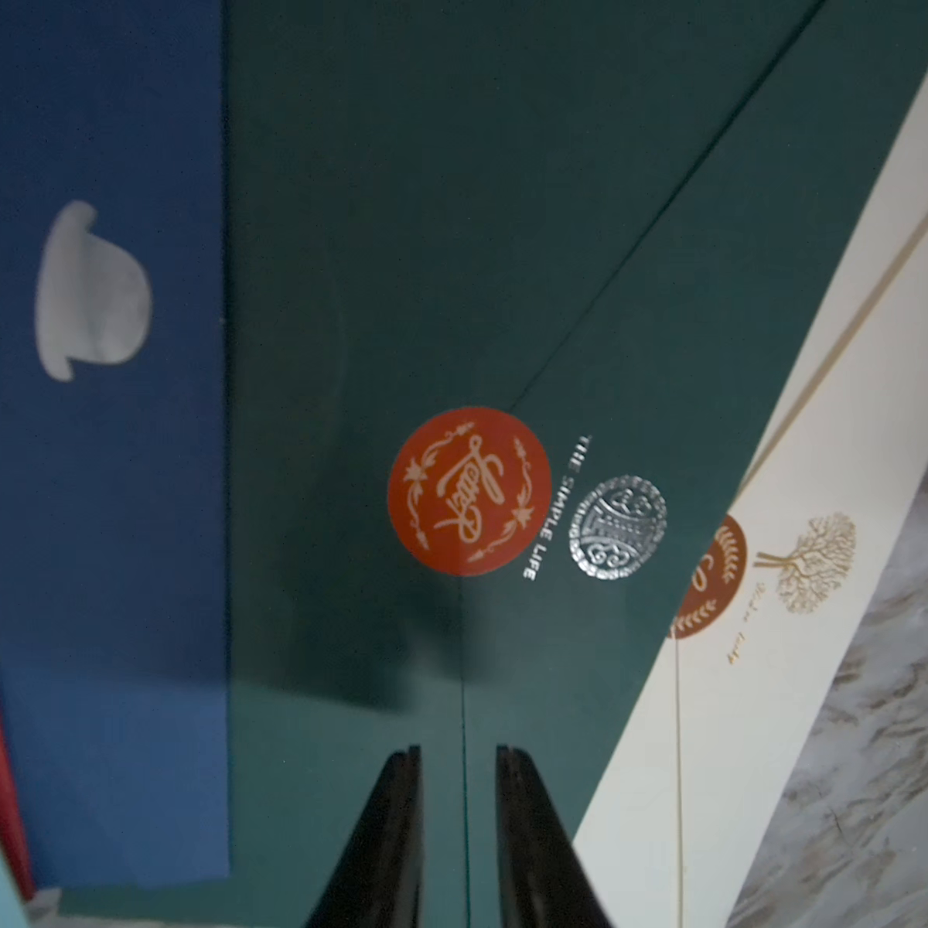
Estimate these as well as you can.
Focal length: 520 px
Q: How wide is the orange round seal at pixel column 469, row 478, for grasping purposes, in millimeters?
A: 32 millimeters
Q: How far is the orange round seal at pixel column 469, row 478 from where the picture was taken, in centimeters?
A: 10.0 centimeters
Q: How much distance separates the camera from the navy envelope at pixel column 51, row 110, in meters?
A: 0.070 meters
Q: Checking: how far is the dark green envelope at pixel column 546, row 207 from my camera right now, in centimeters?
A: 8.8 centimeters
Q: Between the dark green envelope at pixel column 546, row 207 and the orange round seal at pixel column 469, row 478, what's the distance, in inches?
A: 1.8 inches
